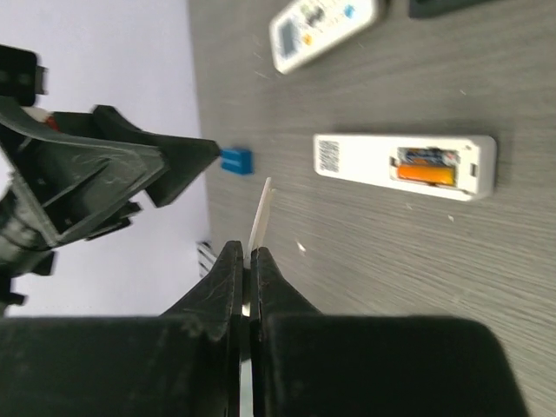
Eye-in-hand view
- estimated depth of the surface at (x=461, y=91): 0.230 m
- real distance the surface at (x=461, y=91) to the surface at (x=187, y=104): 0.567 m
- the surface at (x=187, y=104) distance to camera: 0.705 m
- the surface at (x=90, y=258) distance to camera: 0.688 m
